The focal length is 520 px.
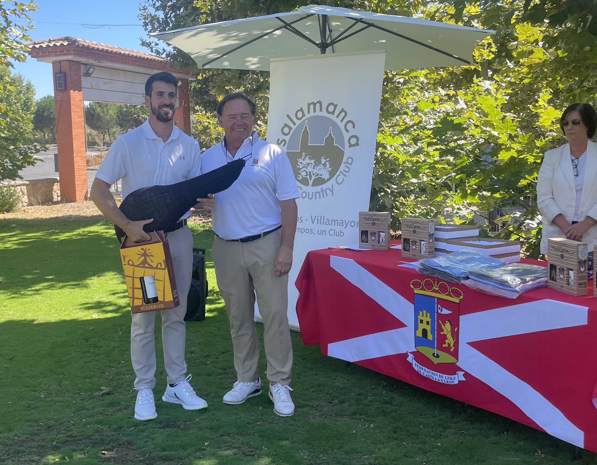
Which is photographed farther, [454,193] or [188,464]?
[454,193]

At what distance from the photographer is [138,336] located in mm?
3139

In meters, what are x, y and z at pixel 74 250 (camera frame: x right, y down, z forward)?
(-3.89, 0.31, 9.08)

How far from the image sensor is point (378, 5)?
663 centimetres

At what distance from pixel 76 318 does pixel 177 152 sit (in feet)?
9.80

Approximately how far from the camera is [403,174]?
6.61 metres

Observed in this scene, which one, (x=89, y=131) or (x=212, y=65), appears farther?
(x=89, y=131)

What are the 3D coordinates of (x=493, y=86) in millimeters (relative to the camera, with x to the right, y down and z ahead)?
(1949, -1461, 5223)

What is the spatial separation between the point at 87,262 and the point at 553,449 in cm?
707

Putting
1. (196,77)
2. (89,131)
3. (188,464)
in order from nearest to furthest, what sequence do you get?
(188,464) → (196,77) → (89,131)

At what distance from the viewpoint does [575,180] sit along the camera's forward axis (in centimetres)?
339

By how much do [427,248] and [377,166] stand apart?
338 centimetres

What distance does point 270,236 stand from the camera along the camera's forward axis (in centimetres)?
316

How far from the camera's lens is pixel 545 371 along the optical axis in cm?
259

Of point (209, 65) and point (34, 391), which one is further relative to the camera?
point (209, 65)

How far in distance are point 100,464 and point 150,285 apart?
929mm

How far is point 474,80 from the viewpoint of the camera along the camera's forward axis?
6684 millimetres

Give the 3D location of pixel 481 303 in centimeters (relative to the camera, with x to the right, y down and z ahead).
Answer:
(99, 39, 284)

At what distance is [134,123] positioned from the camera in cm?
2961

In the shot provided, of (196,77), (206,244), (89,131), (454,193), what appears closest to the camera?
(454,193)

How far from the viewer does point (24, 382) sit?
3.67 metres

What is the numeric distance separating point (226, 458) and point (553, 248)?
199 cm

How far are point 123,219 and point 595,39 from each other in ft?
10.6
